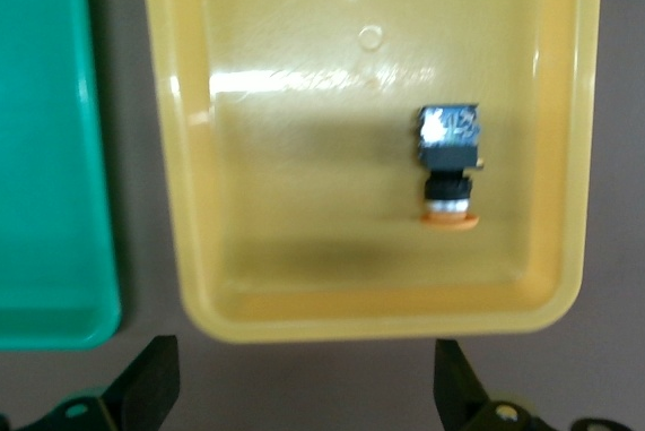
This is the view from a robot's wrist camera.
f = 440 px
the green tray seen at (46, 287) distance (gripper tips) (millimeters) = 255
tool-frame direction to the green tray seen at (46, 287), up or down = down
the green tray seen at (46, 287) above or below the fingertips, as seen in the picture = above
